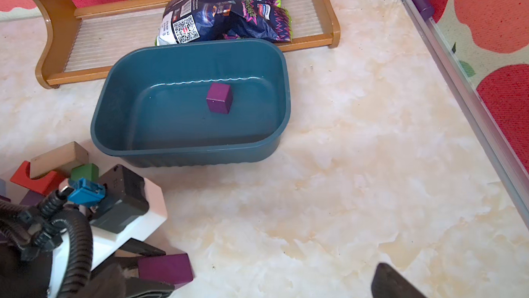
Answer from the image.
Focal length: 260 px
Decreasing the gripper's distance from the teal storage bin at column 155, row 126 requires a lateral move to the left.
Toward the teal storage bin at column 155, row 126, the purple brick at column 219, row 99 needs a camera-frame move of 9.7 centimetres to the left, 3.5 centimetres down and 2.2 centimetres forward.
